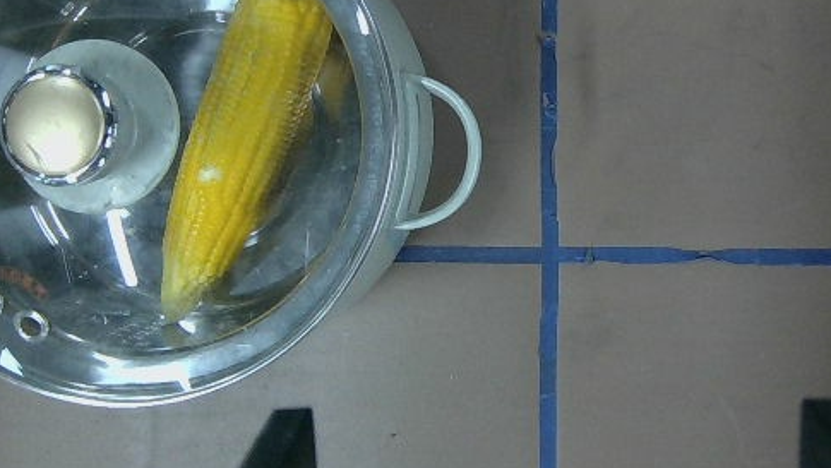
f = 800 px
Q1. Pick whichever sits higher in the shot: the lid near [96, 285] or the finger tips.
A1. The lid near [96, 285].

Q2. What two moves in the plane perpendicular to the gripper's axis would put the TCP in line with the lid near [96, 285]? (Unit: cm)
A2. Left 21.9 cm and down 5.0 cm.

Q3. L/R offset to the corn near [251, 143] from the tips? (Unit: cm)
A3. Left 13.2 cm.

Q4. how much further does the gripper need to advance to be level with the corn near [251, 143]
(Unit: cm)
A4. Approx. 23.7 cm.

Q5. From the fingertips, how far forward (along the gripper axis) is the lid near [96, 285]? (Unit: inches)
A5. Approx. 9.8 in.

